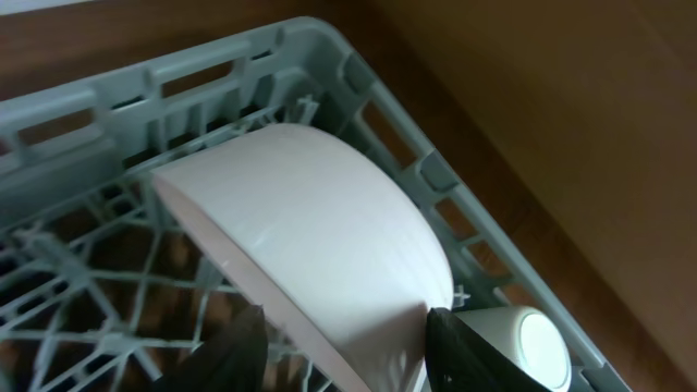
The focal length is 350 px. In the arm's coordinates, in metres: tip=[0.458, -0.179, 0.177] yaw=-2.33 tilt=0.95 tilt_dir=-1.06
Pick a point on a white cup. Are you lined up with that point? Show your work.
White cup: at (535, 340)
Going straight down, the gripper lands at: (344, 324)
Error right in the image ≈ 0.169 m
Error up in the image ≈ 0.006 m, after correcting for the viewing angle (in raw pixels, the point is below the landing spot)
Image right, in the arm's axes = (cos(yaw), sin(yaw)) = (cos(-2.33), sin(-2.33)) = (-0.688, -0.725)
Image up, in the arm's axes = (-sin(yaw), cos(yaw)) = (0.725, -0.688)
Move = error right × image right + error up × image up = 0.169 × (-0.688, -0.725) + 0.006 × (0.725, -0.688) = (-0.112, -0.127) m
Goal = tip + move = (0.458, -0.179) + (-0.112, -0.127) = (0.346, -0.306) m
Length of the move = √((-0.112)² + (-0.127)²) = 0.169 m
Lined up (within 0.02 m)? 0.169 ≥ 0.02, so no
